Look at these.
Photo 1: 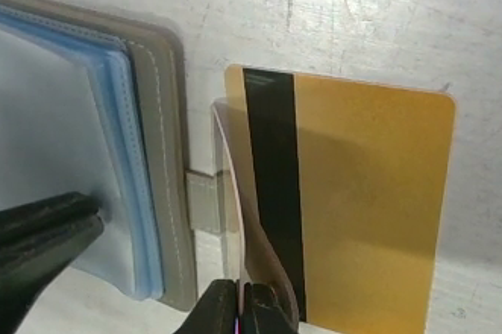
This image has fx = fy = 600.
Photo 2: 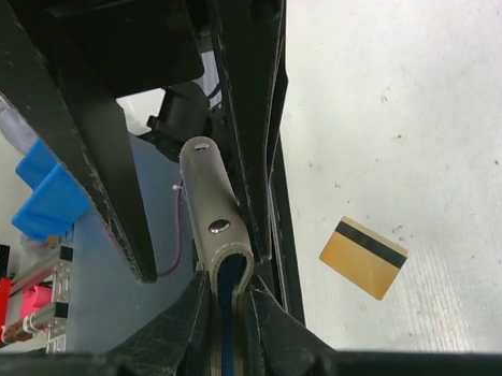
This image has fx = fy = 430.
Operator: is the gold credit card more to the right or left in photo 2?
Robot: Right.
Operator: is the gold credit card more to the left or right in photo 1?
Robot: Right.
